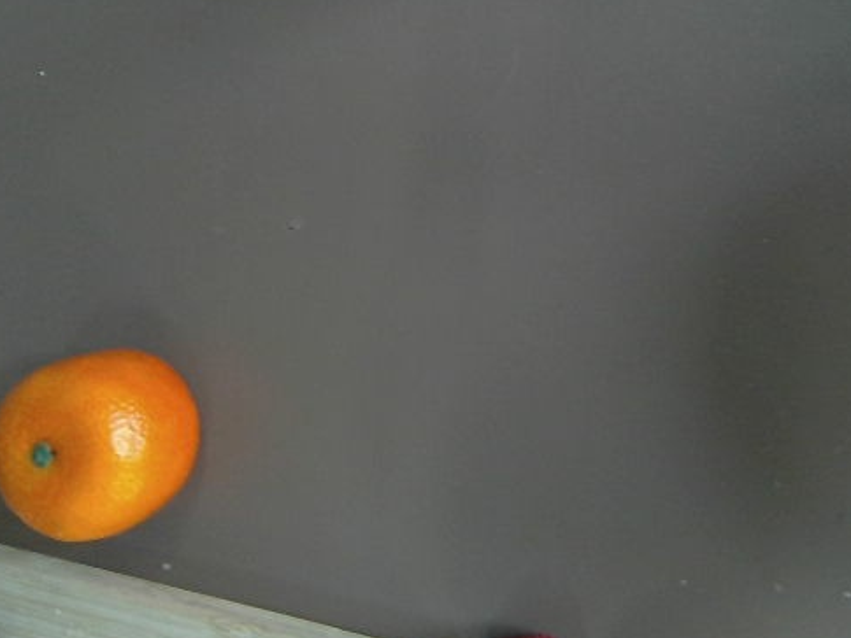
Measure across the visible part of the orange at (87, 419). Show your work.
True size: about 6.9 cm
Endpoints: (67, 358), (124, 529)
Size in pixels = sqrt((124 - 67)^2 + (529 - 358)^2) = 180 px
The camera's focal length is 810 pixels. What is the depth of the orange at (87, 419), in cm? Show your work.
Depth = focal length * true size / size in pixels = 810 * 6.9 / 180 = 31.1 cm
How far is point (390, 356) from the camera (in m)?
0.324
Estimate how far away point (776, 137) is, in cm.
29.4
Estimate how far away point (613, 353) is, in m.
0.304
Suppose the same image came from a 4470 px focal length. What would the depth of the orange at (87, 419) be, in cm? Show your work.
Depth = focal length * true size / size in pixels = 4470 * 6.9 / 180 = 171.3 cm
